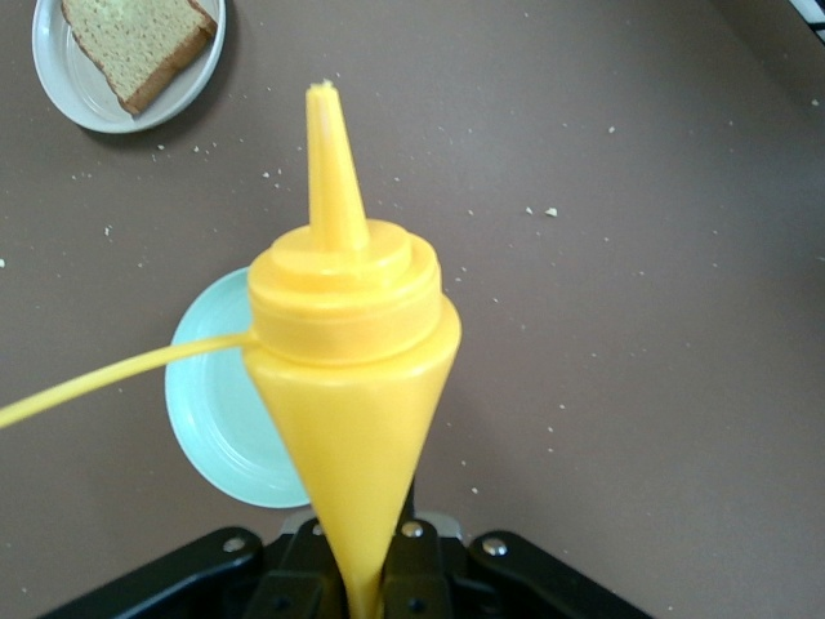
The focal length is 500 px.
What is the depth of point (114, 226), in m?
0.473
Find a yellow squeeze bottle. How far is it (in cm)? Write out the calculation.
Location: (351, 348)
Endpoints: (251, 324), (444, 381)
Apparent size = √((444 − 251)² + (381 − 324)²) = 201 px
True size ≈ 3.9 cm
Distance from the camera = focal length × true size / apparent size = 500 × 3.9 / 201 = 9.7 cm
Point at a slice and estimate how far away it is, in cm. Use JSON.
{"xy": [142, 41], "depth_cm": 44.7}
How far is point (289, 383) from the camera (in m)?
0.090
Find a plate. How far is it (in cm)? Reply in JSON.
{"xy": [75, 87], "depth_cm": 47.5}
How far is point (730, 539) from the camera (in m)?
0.358
